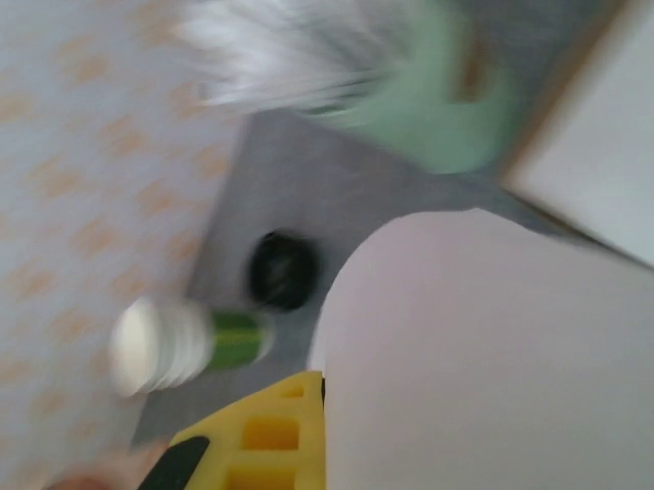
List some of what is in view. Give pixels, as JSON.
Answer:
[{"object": "pale sheet", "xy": [491, 357]}]

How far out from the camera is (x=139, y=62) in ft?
1.57

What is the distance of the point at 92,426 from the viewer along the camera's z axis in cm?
67.6

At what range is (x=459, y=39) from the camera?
252 mm

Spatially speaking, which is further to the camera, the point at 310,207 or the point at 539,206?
the point at 310,207

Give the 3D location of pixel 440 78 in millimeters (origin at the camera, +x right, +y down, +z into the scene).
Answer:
(69, -103, 250)

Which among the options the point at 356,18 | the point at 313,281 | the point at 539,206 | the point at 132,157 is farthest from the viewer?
the point at 132,157

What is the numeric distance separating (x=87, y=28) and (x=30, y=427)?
58.0cm

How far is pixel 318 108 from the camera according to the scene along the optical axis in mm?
262

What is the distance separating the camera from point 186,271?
654 millimetres

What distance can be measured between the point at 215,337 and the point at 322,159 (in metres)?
0.24

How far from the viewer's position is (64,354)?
587mm

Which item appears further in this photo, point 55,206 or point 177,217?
point 177,217

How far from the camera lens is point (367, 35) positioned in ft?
0.67

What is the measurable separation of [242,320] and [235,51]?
0.33m

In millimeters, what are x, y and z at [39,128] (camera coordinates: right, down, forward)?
(-330, -129, 447)

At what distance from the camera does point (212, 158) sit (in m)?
0.59

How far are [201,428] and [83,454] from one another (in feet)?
2.70
